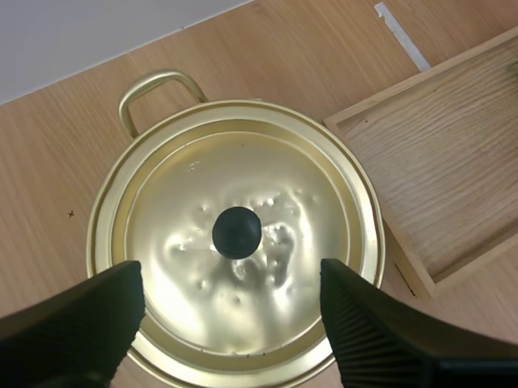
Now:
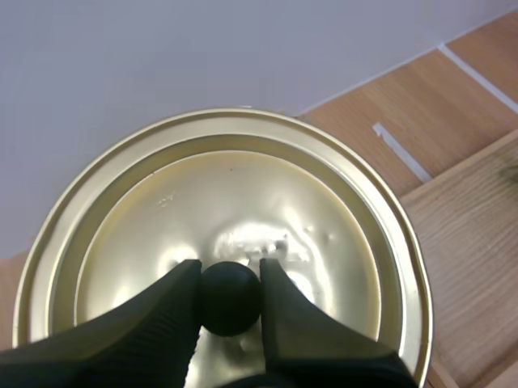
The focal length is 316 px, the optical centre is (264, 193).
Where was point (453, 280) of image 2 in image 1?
[439, 175]
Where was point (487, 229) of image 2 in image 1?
[483, 126]
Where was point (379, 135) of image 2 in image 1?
[380, 16]
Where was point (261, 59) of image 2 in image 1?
out of view
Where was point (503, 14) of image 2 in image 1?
out of view
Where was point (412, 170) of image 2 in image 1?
[412, 59]
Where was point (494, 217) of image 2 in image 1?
[492, 114]
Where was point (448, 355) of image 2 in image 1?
[423, 245]
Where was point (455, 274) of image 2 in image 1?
[442, 169]
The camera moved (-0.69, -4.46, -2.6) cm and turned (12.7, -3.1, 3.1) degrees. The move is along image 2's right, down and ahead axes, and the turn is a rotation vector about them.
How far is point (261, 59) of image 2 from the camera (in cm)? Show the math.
In image 1: out of view, so can't triangulate
Estimated depth ≈ 26.3 cm
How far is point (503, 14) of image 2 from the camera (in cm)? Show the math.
In image 1: out of view, so can't triangulate
Estimated depth ≈ 45.4 cm
